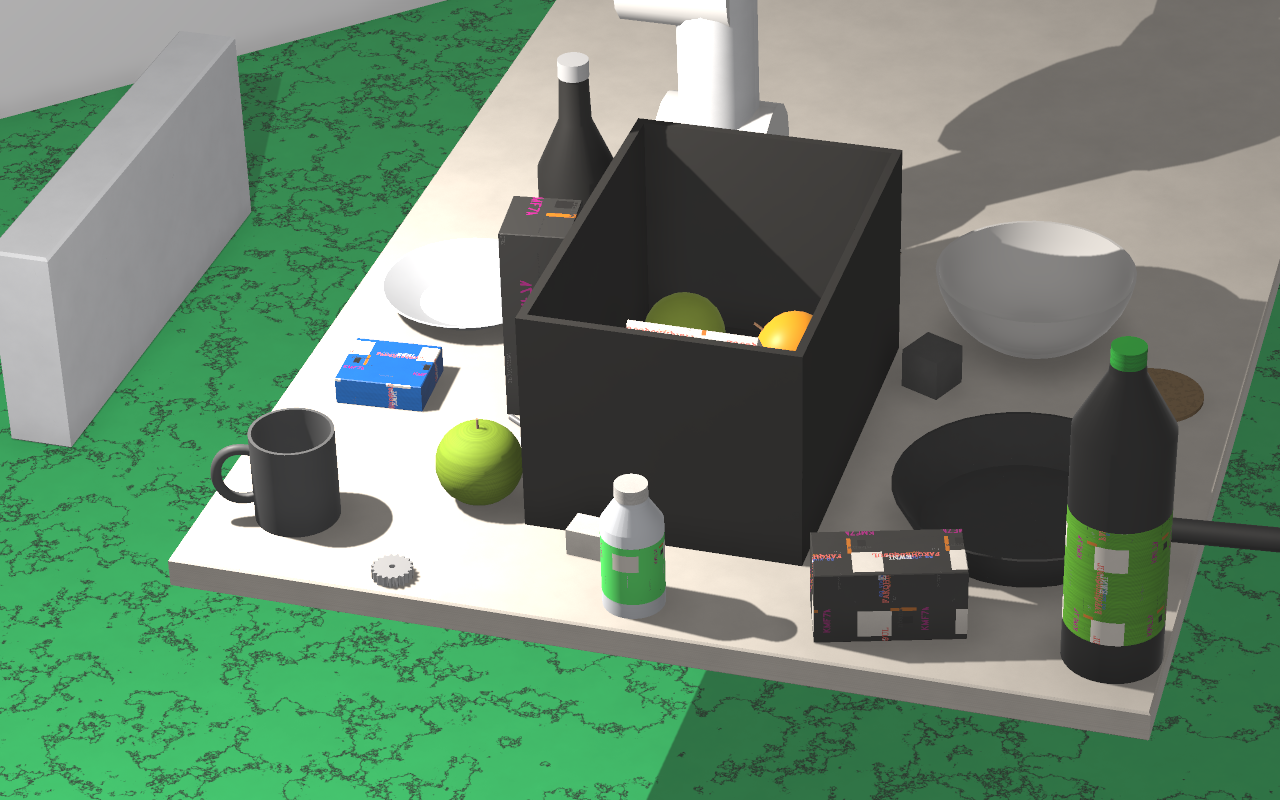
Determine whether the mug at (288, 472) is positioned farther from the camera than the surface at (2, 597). No
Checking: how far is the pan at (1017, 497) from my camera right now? 333 cm
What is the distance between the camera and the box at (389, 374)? 348 cm
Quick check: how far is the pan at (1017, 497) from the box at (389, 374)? 62 cm
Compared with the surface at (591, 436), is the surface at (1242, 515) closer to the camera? No
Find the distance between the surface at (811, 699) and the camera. 435 cm
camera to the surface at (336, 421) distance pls 347 cm
